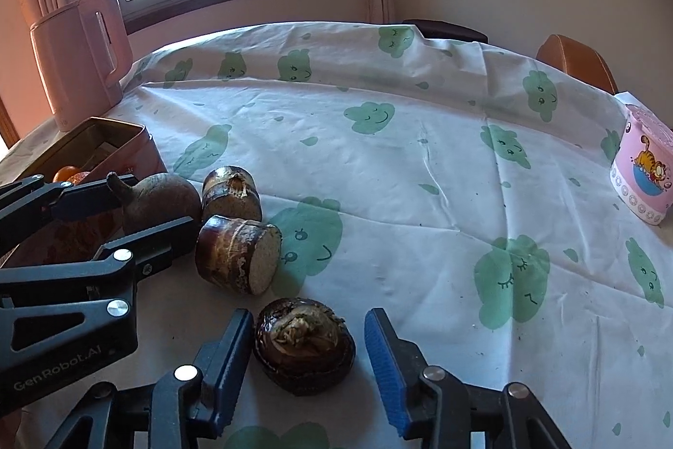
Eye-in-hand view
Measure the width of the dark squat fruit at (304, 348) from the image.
3.4 cm
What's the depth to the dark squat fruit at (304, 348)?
9.7 cm
